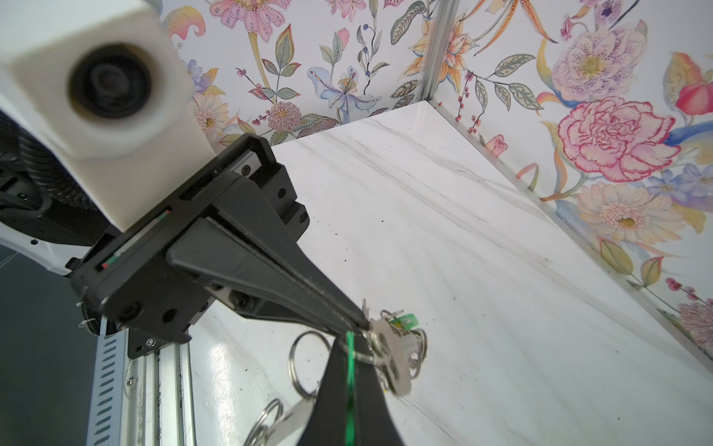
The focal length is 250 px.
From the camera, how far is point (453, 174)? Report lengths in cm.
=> 59.2 cm.
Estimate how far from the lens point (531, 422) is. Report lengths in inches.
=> 13.3 in.
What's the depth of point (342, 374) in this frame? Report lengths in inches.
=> 2.9 in.
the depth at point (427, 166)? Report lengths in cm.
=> 60.6 cm.
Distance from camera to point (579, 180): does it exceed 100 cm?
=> No.
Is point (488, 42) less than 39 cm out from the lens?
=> No.
